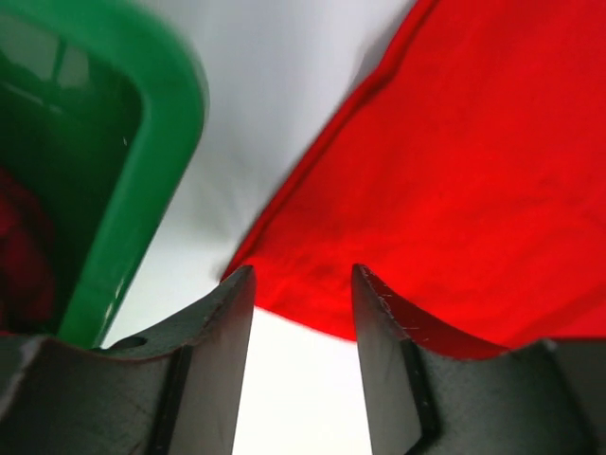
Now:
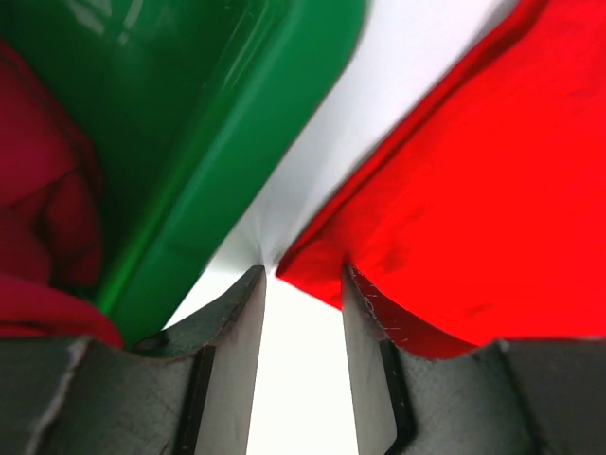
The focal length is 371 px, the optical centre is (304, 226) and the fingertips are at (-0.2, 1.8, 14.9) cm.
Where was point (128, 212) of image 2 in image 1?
[78, 252]
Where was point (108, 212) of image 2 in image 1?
[60, 254]
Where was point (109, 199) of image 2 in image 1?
[59, 242]
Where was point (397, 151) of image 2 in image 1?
[307, 173]
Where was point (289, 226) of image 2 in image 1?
[224, 246]
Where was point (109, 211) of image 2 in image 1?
[60, 253]
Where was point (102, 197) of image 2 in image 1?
[53, 241]
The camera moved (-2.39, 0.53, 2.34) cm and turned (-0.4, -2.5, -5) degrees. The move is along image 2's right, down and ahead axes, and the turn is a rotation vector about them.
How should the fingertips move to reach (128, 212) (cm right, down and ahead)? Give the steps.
Same point in image 1: (78, 252)
Lens distortion: small
Corrected for the turn = (78, 252) rotated by (0.4, 2.5, 5) degrees = (98, 230)
Parallax in x = 98 - 128 = -30 px
Pixels from centre = 98 - 304 = -206 px
Depth = (focal length * move right - pixels from centre * move ahead) / parallax = (371 * (-2.39) - (-206) * 2.34) / (-30) = (-886.69 - (-482.04)) / (-30) = -404.65 / (-30) = 13.5 cm
Right of the camera = (x - centre x) * depth / focal length = (128 - 304) * 13.5 / 371 = -6.4 cm
Down from the camera = (y - centre y) * depth / focal length = (212 - 226) * 13.5 / 371 = -0.5 cm
Offset = (right, down, depth) - fingertips = (-6.4, -0.5, 13.5) - (-0.2, 1.8, 14.9) = (-6.2, -2.3, -1.4) cm
Would closing now pinch that exact spot? no
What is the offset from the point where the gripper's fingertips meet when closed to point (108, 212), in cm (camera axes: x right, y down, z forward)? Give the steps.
Same point in image 1: (60, 254)
Lens distortion: small
Corrected for the turn = (60, 254) rotated by (0.4, 2.5, 5) degrees = (81, 231)
Parallax in x = 81 - 108 = -27 px
Pixels from centre = 81 - 304 = -223 px
Depth = (focal length * move right - pixels from centre * move ahead) / parallax = (371 * (-2.39) - (-223) * 2.34) / (-27) = (-886.69 - (-521.82)) / (-27) = -364.87 / (-27) = 13.5 cm
Right of the camera = (x - centre x) * depth / focal length = (108 - 304) * 13.5 / 371 = -7.1 cm
Down from the camera = (y - centre y) * depth / focal length = (212 - 226) * 13.5 / 371 = -0.5 cm
Offset = (right, down, depth) - fingertips = (-7.1, -0.5, 13.5) - (-0.2, 1.8, 14.9) = (-6.9, -2.3, -1.4) cm
Would closing now pinch that exact spot? no
